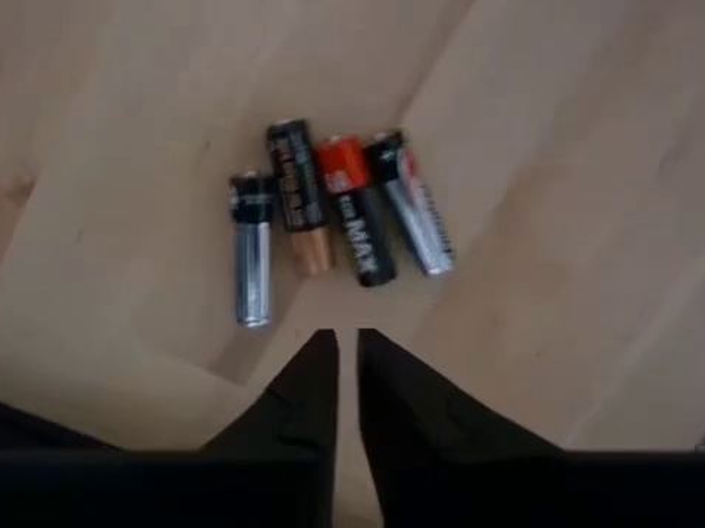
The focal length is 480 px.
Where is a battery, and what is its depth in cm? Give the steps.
Location: (342, 162)
Edges: (334, 136), (380, 283)
Size in the image = √((380 − 334)² + (283 − 136)²) = 154 px
Real size ≈ 5.3 cm
Depth = focal length × real size / size in the image = 480 × 5.3 / 154 = 16.5 cm
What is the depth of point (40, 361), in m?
0.17
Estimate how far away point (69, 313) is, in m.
0.17
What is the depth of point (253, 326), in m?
0.18
